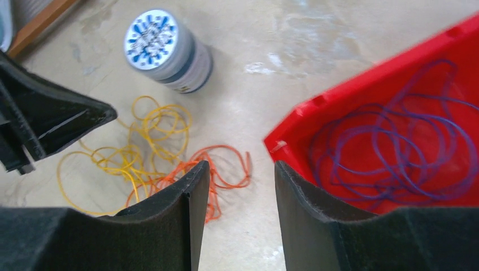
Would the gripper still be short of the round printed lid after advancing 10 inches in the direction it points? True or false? False.
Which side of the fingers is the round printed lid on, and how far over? Left by 3.3 inches.
